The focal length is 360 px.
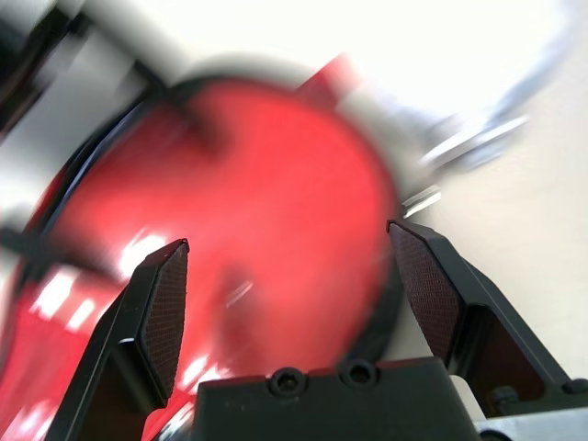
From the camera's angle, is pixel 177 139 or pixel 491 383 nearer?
pixel 491 383

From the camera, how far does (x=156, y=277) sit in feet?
0.299

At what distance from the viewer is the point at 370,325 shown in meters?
0.177

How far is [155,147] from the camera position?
0.626 ft

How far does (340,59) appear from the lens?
20.0 cm

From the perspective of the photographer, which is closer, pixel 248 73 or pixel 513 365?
pixel 513 365

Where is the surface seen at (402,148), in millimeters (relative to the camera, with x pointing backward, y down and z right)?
(-189, -38, 59)

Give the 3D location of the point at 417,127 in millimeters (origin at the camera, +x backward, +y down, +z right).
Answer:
(-190, -49, 68)

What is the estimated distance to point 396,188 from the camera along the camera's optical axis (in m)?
0.186

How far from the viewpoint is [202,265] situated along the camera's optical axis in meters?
0.181

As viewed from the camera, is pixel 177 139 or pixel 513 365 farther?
pixel 177 139

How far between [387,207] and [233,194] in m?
0.079

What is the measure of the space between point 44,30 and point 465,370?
248mm

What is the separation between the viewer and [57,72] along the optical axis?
7.57 inches

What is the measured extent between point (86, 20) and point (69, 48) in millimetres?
19

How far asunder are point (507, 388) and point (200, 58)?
0.201 meters

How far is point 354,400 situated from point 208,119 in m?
0.167

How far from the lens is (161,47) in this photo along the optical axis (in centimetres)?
19.9

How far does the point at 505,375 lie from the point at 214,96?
17.8 centimetres

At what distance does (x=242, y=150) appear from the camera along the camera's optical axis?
0.192 metres

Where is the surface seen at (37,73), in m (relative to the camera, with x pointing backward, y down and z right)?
(-0.191, -0.078, -0.134)
